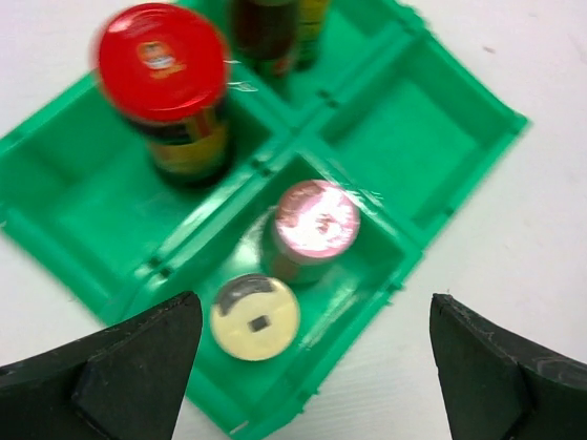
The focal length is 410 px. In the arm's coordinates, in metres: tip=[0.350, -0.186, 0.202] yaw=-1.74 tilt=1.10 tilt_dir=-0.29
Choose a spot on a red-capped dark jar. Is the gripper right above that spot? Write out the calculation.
Red-capped dark jar: at (265, 30)
Spot straight below the gripper: (287, 315)
Error right in the image ≈ -0.019 m
Error up in the image ≈ 0.169 m
Image right, in the arm's axes = (cos(yaw), sin(yaw)) = (cos(-1.74), sin(-1.74)) = (-0.168, -0.986)
Image up, in the arm's axes = (-sin(yaw), cos(yaw)) = (0.986, -0.168)
Move = error right · image right + error up · image up = -0.019 · (-0.168, -0.986) + 0.169 · (0.986, -0.168) = (0.170, -0.010) m
New position = tip + move = (0.350, -0.186) + (0.170, -0.010) = (0.520, -0.196) m
Length of the move = √(0.170² + (-0.010)²) = 0.170 m
Lined up (within 0.02 m)? 0.170 ≥ 0.02, so no
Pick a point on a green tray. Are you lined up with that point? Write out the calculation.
Green tray: at (385, 120)
Spot straight below the gripper: (287, 315)
Error right in the image ≈ 0.098 m
Error up in the image ≈ 0.184 m
Image right, in the arm's axes = (cos(yaw), sin(yaw)) = (cos(-1.74), sin(-1.74)) = (-0.168, -0.986)
Image up, in the arm's axes = (-sin(yaw), cos(yaw)) = (0.986, -0.168)
Move = error right · image right + error up · image up = 0.098 · (-0.168, -0.986) + 0.184 · (0.986, -0.168) = (0.165, -0.128) m
New position = tip + move = (0.350, -0.186) + (0.165, -0.128) = (0.515, -0.314) m
Length of the move = √(0.165² + (-0.128)²) = 0.209 m
Lined up (within 0.02 m)? 0.209 ≥ 0.02, so no
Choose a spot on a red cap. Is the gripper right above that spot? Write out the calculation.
Red cap: at (162, 55)
Spot straight below the gripper: (287, 315)
Error right in the image ≈ -0.070 m
Error up in the image ≈ 0.127 m
Image right, in the arm's axes = (cos(yaw), sin(yaw)) = (cos(-1.74), sin(-1.74)) = (-0.168, -0.986)
Image up, in the arm's axes = (-sin(yaw), cos(yaw)) = (0.986, -0.168)
Move = error right · image right + error up · image up = -0.070 · (-0.168, -0.986) + 0.127 · (0.986, -0.168) = (0.137, 0.048) m
New position = tip + move = (0.350, -0.186) + (0.137, 0.048) = (0.487, -0.138) m
Length of the move = √(0.137² + 0.048²) = 0.145 m
Lined up (within 0.02 m)? 0.145 ≥ 0.02, so no
